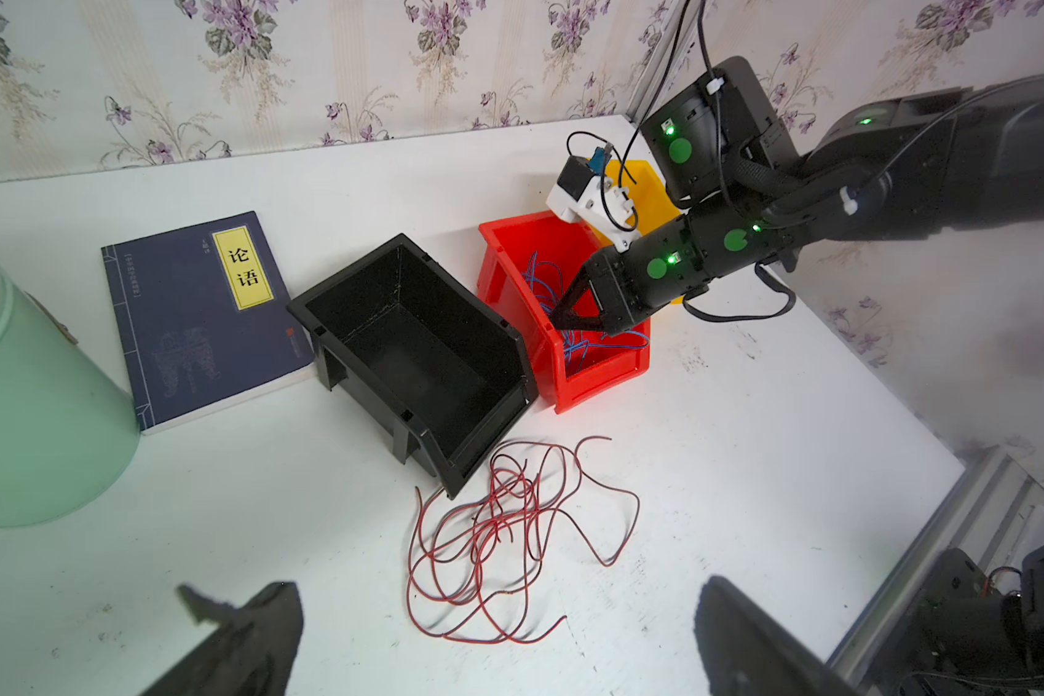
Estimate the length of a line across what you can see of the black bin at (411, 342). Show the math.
Physical span: about 18.5 cm
Edge pixels: (324, 281), (504, 434)
Span in the image = sqrt((504 - 324)^2 + (434 - 281)^2) = 236 px
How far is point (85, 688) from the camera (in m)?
0.239
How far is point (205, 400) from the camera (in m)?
0.326
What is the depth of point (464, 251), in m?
0.489
